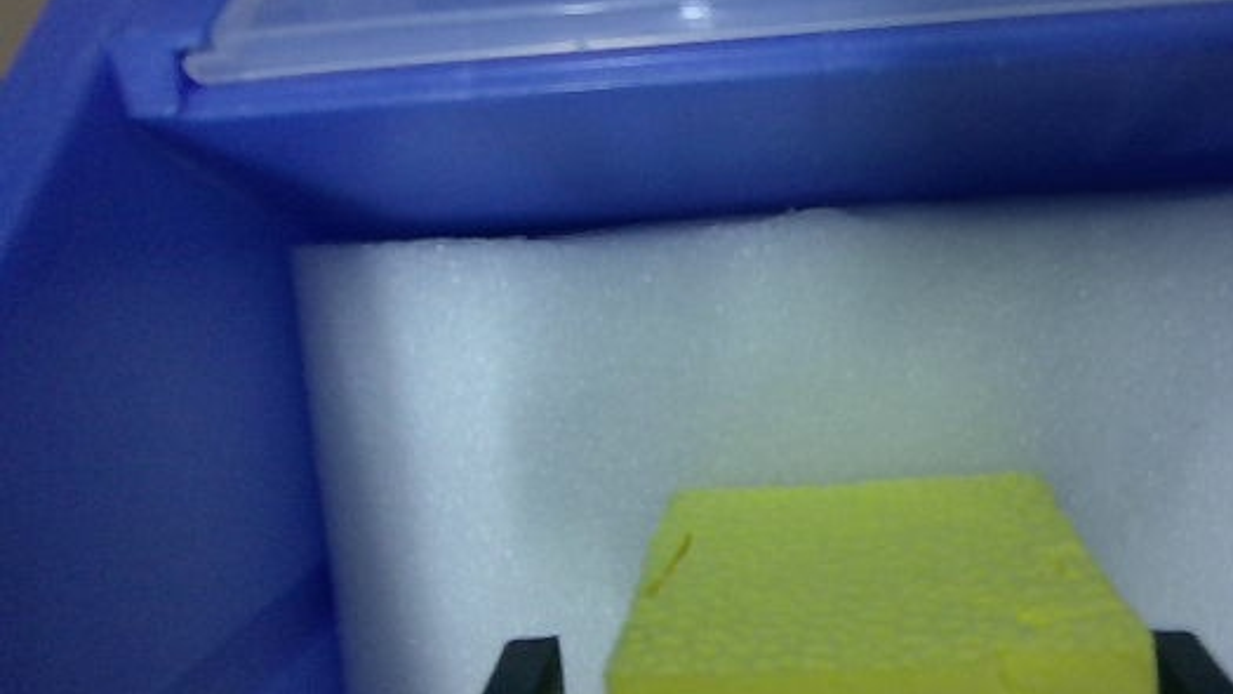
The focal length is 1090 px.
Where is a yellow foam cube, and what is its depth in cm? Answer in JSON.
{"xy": [871, 664], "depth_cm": 11.9}
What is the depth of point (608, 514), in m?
0.182
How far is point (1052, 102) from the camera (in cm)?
14.6
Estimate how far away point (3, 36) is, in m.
0.206
